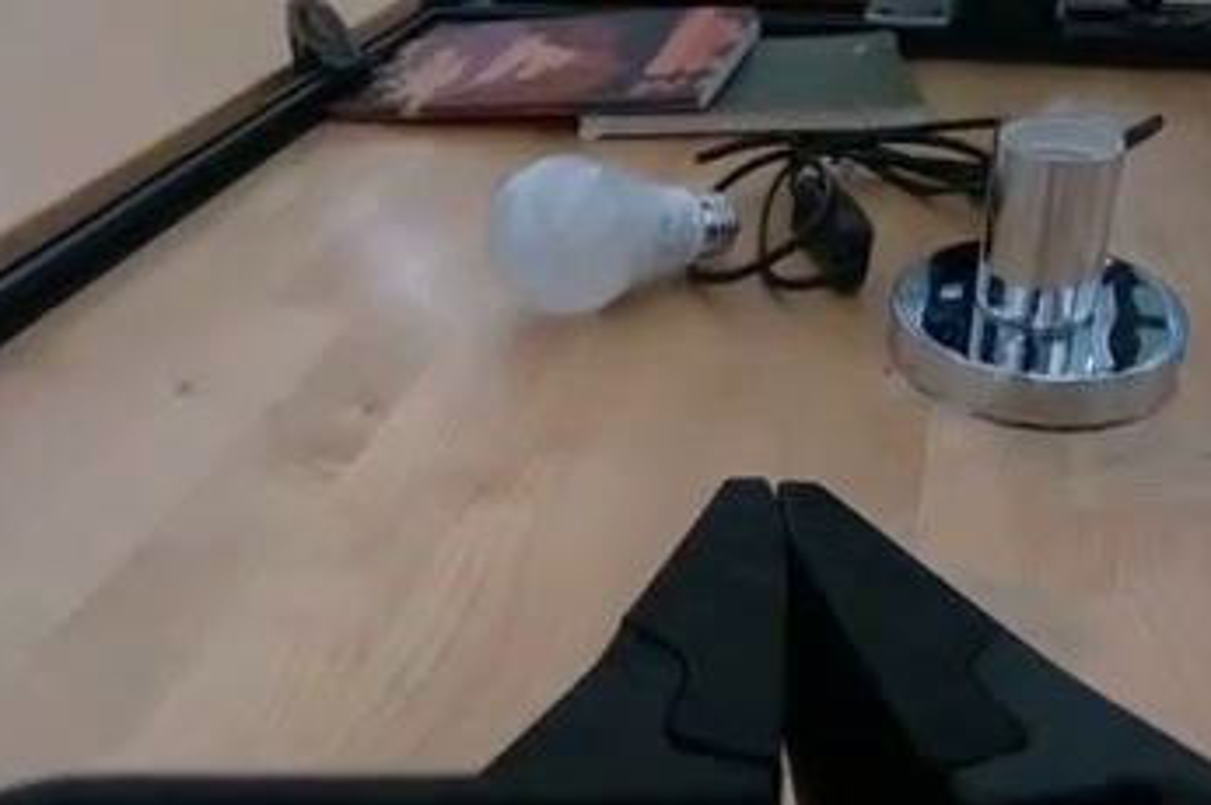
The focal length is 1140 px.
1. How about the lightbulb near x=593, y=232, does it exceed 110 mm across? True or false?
false
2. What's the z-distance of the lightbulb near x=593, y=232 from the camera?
approx. 0.415 m
